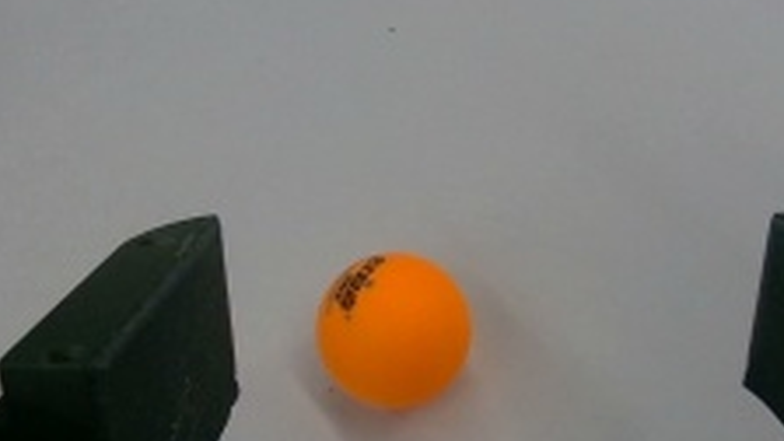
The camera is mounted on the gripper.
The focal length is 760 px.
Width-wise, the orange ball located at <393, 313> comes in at 1.5 inches.
